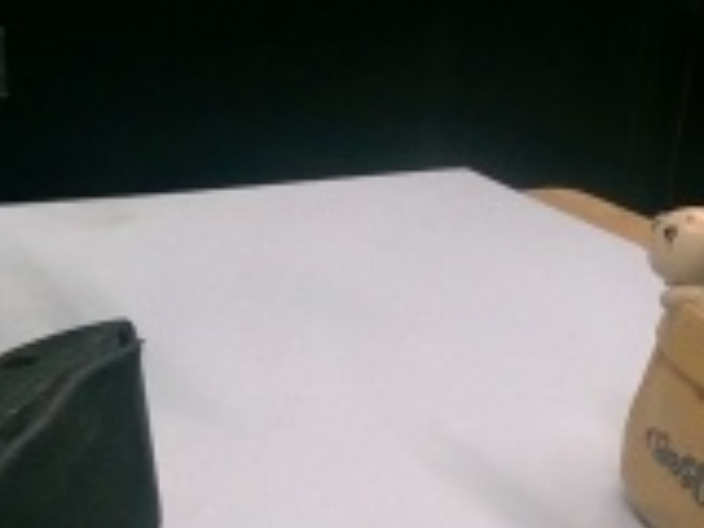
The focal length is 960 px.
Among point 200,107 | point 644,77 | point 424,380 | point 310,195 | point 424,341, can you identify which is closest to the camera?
point 424,380

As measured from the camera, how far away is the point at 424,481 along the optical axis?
320mm

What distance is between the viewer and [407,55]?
1415 mm

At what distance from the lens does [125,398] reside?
0.264 feet

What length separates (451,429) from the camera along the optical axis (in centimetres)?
35.4

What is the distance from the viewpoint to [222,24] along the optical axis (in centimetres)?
125.4

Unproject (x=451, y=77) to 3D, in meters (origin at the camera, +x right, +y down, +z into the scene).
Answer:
(0.155, -0.285, 1.465)

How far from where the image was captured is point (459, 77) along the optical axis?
1470 mm

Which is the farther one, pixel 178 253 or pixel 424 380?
pixel 178 253

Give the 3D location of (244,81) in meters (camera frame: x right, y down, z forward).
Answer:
(-0.133, -0.237, 1.296)

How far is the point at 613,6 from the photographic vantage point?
150.6cm

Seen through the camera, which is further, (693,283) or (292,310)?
(292,310)

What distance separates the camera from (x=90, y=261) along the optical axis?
0.51 meters

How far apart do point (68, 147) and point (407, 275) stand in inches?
30.96

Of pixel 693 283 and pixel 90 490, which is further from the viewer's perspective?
pixel 693 283

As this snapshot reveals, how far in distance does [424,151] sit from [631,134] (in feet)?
1.12

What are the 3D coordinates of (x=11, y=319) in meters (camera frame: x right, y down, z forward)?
(-0.141, 0.024, 0.438)

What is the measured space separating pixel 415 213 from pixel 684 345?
360 millimetres

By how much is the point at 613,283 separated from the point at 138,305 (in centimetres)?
24.0

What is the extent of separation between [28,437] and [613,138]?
1.56 meters

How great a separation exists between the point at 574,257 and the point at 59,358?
19.29 inches

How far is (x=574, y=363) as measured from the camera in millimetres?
408

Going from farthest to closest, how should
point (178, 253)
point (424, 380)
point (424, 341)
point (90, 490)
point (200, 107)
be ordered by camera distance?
point (200, 107)
point (178, 253)
point (424, 341)
point (424, 380)
point (90, 490)
